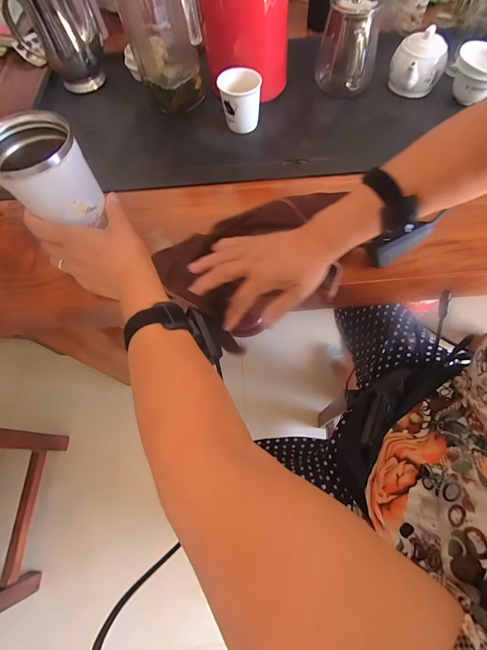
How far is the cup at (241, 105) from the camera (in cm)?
43.4
